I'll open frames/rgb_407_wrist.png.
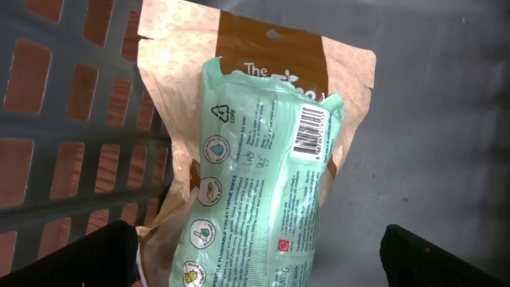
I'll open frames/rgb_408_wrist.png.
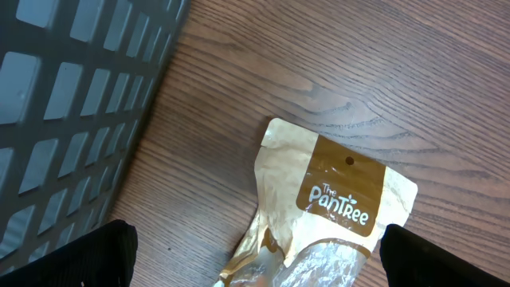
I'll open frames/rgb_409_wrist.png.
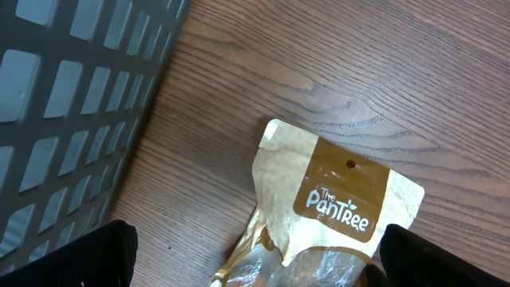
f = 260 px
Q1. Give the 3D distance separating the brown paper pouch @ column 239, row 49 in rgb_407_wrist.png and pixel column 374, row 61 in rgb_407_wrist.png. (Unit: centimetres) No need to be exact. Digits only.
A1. 10

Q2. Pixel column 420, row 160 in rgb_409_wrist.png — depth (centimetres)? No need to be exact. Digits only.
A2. 24

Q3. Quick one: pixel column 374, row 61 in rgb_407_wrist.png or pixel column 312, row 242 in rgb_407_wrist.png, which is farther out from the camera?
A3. pixel column 374, row 61 in rgb_407_wrist.png

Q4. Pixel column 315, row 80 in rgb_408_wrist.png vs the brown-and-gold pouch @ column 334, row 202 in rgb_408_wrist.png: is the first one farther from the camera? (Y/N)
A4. Y

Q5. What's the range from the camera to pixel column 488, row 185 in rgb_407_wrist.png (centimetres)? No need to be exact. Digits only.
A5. 17

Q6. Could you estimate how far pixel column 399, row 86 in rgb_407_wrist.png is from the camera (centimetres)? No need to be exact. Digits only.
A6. 18

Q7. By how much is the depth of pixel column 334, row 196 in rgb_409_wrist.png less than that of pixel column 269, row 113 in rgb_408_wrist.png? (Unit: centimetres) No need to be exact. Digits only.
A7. 4

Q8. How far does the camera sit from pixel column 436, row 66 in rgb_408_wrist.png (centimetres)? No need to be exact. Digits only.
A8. 23

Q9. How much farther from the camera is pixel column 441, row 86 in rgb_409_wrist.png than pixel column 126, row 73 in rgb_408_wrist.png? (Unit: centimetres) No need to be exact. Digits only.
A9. 8

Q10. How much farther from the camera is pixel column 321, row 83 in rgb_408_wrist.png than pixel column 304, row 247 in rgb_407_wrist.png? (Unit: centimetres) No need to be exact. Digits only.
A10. 11

